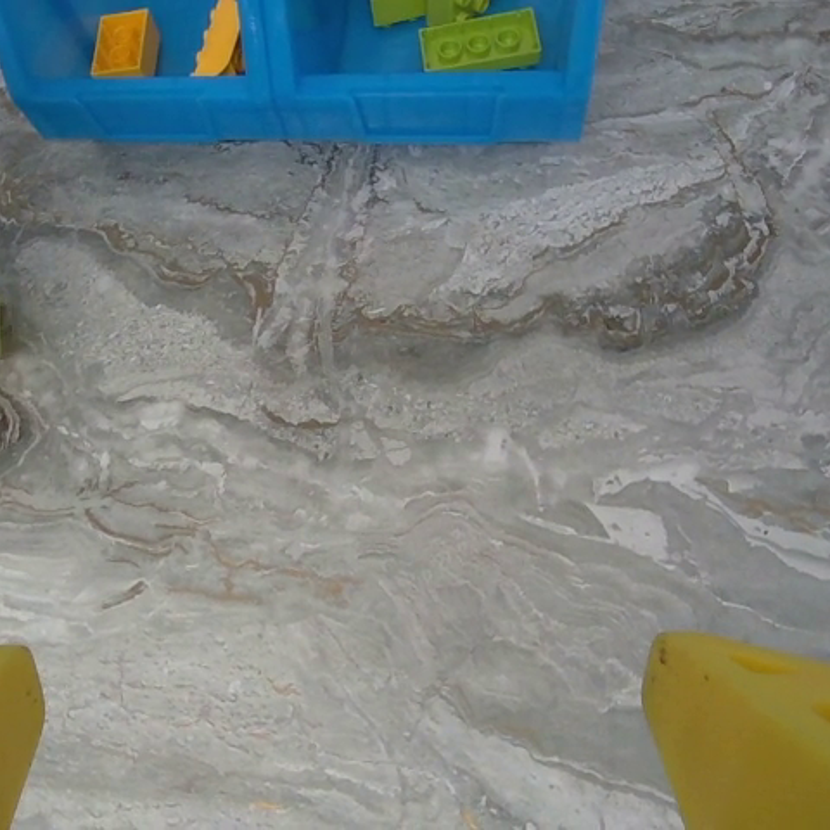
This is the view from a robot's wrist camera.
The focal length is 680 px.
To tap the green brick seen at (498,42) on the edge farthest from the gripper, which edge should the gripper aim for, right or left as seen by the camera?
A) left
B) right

B

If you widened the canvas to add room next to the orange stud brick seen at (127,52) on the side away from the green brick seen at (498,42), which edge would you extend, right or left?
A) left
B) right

A

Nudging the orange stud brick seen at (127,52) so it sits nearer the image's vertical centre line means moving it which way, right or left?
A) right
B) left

A

